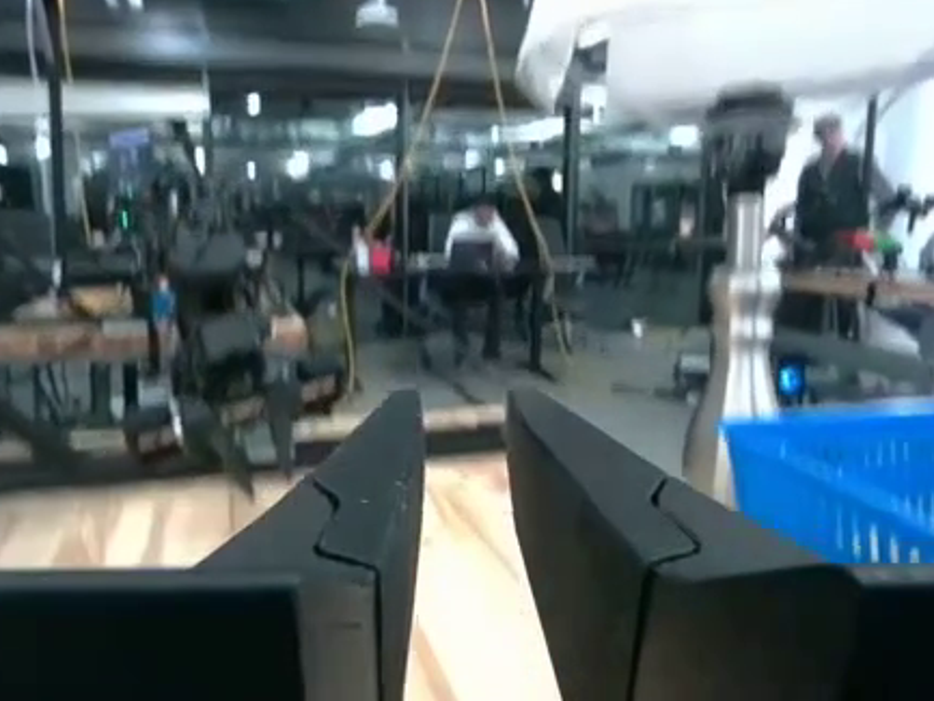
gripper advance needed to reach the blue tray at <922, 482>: 16.6 centimetres
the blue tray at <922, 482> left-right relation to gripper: Right
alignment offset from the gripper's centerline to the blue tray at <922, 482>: 21.4 centimetres to the right and 12.4 centimetres down
